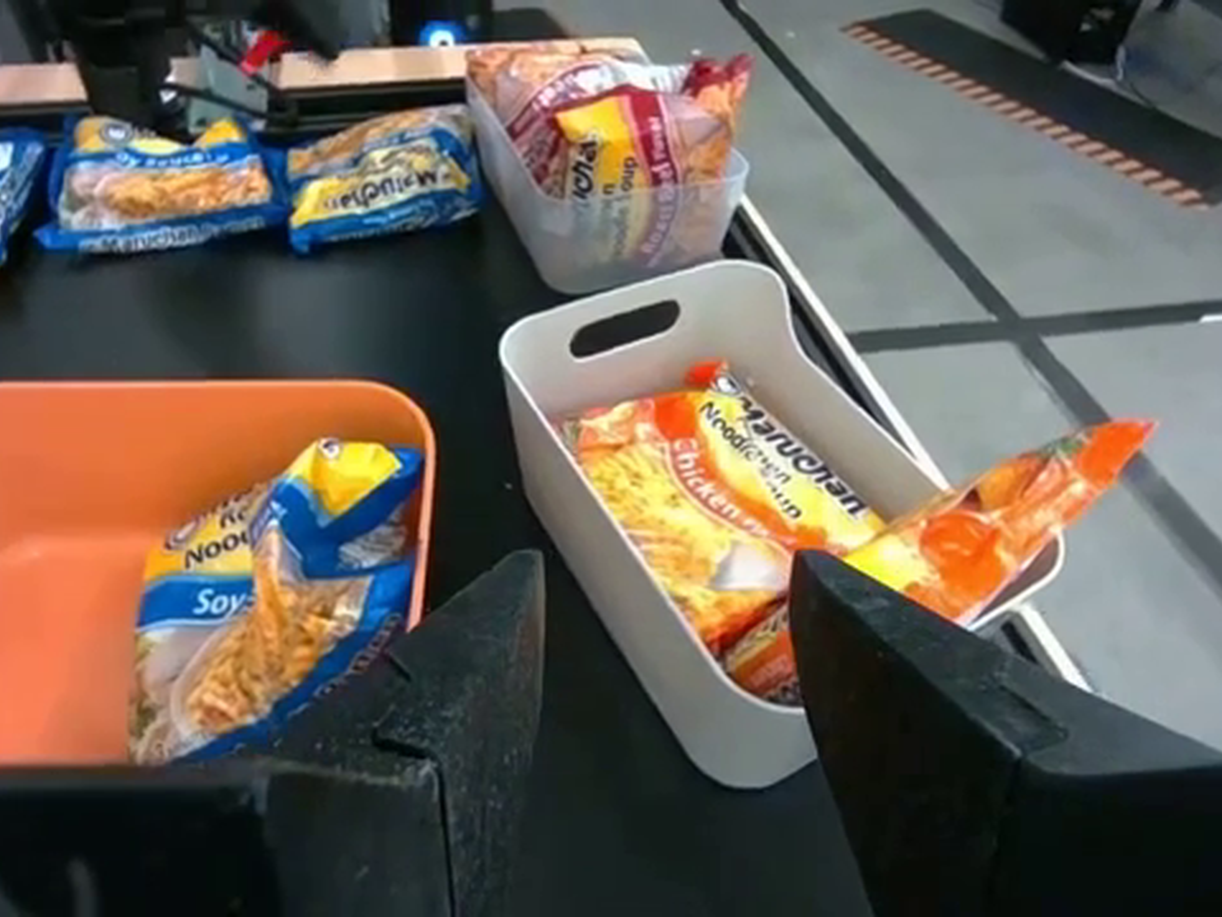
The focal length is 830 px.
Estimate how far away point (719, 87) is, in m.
0.43
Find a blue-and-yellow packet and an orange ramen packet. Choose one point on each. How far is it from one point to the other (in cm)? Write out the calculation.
Blue-and-yellow packet: pixel (385, 179), depth: about 51.2 cm
Orange ramen packet: pixel (724, 497), depth: about 33.9 cm
Gap in the image plane: about 26.3 cm
Depth gap = 51.2 - 33.9 = 17.3 cm
Total distance = sqrt(gap in the image plane^2 + depth gap^2) = sqrt(26.3^2 + 17.3^2) = 31.5 cm
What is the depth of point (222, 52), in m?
0.55
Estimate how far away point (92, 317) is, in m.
0.46
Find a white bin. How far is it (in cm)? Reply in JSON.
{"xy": [747, 739], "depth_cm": 25.3}
